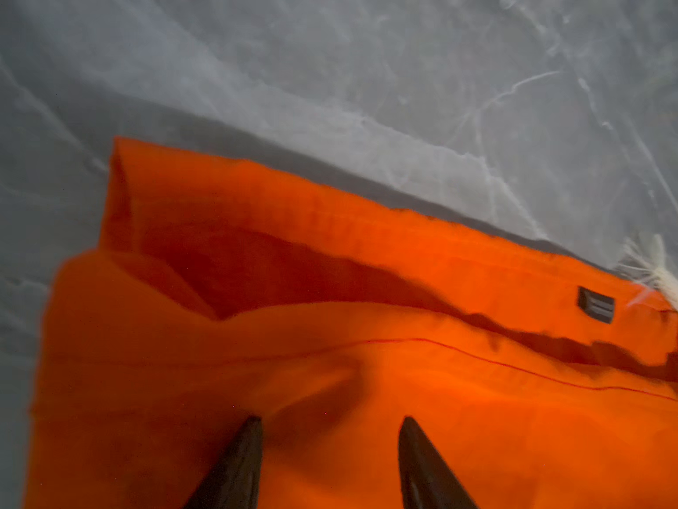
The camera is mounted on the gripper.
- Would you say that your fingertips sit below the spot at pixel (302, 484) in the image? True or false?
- False.
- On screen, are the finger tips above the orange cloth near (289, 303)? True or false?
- False.
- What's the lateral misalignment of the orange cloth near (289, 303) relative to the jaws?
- About 1.4 cm to the left.
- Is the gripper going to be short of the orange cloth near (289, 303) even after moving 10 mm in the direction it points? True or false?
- True.
